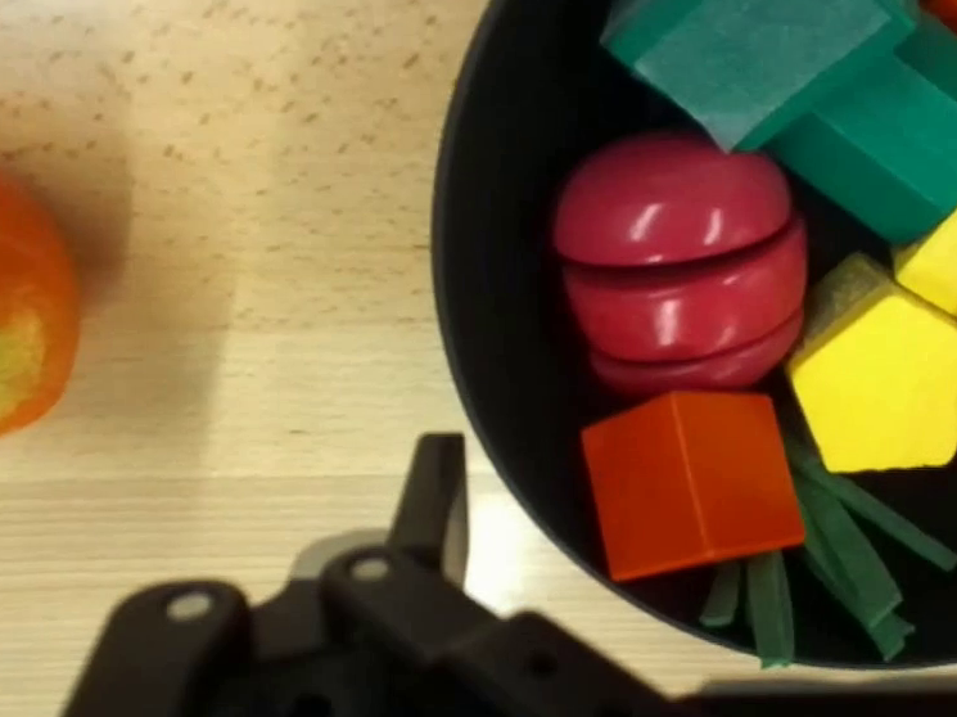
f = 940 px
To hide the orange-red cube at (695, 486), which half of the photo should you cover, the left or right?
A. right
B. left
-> A
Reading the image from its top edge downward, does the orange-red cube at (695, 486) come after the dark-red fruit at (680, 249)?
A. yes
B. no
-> A
